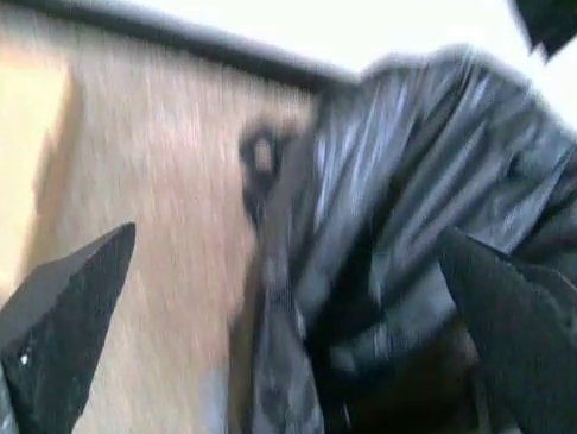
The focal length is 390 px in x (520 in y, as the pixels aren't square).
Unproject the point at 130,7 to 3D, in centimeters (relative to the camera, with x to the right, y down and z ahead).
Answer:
(-17.6, -17.4, 41.7)

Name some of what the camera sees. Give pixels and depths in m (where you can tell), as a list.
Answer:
- tan carpet (160, 200): 0.453 m
- garbage bag (435, 236)
- dark baseboard strip (138, 33): 0.453 m

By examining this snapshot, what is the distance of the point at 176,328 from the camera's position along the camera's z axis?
0.403 m

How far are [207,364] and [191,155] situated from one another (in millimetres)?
203

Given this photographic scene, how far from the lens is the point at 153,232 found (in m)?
0.435

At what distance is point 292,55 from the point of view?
1.565 ft

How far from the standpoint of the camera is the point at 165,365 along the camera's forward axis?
1.266ft

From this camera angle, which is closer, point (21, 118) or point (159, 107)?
point (21, 118)

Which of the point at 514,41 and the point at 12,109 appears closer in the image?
the point at 12,109

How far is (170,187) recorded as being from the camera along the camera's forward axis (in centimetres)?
46.4

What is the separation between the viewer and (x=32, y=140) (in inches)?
14.49

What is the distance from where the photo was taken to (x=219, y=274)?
0.442 meters

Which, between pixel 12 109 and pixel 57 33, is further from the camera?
pixel 57 33

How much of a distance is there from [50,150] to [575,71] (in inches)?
23.76

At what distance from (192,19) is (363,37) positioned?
19.7 cm

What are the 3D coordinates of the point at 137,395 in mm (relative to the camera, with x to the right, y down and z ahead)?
(-151, 134, 366)

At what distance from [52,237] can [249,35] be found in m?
0.273

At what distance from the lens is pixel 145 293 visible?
0.406 m
